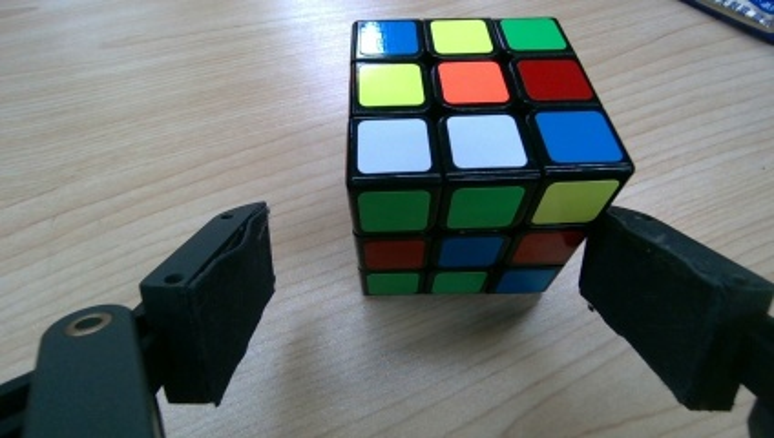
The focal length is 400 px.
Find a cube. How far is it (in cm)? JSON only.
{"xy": [479, 156], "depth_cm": 6.9}
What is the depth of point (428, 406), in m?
0.106
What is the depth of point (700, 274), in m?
0.063
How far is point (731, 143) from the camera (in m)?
0.156
